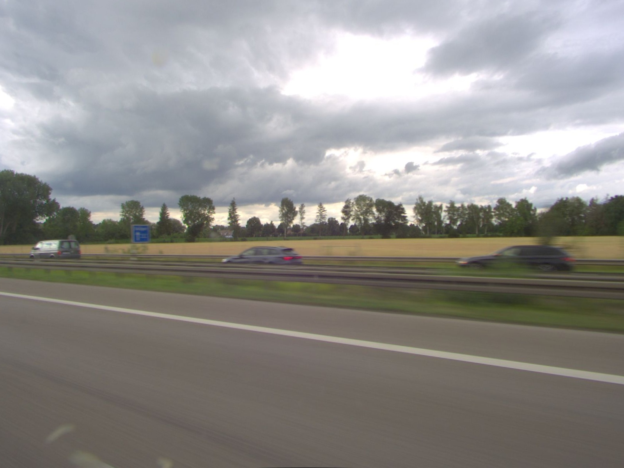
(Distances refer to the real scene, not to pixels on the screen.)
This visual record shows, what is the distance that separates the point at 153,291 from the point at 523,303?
1133 centimetres

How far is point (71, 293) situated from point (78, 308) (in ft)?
11.5

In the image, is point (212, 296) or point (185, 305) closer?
point (185, 305)

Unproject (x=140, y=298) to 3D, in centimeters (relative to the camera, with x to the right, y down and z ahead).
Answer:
(-493, 177, 1085)

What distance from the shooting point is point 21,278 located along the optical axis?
1724cm

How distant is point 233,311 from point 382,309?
3.41 meters

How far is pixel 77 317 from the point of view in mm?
7974

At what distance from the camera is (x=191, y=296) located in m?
11.2

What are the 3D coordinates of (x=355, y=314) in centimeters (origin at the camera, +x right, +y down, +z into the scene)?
(93, 168, 833)

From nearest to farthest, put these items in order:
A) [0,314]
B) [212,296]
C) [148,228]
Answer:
[0,314] → [212,296] → [148,228]

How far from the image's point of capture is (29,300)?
10388 millimetres

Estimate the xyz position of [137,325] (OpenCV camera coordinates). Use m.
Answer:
(-3.32, 1.66, 7.16)

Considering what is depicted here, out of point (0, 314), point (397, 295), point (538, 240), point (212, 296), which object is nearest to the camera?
point (0, 314)

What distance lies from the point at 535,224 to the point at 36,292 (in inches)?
1012

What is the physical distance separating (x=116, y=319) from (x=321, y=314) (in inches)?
168

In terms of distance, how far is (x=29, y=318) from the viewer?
25.9 ft

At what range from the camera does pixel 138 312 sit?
28.2ft

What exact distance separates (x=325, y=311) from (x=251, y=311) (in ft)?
5.52

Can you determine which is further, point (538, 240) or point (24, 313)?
point (538, 240)

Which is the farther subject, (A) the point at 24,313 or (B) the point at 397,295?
(B) the point at 397,295

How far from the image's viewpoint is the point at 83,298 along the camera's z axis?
10.9 metres

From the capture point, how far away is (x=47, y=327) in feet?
22.8

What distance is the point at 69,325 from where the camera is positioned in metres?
7.22
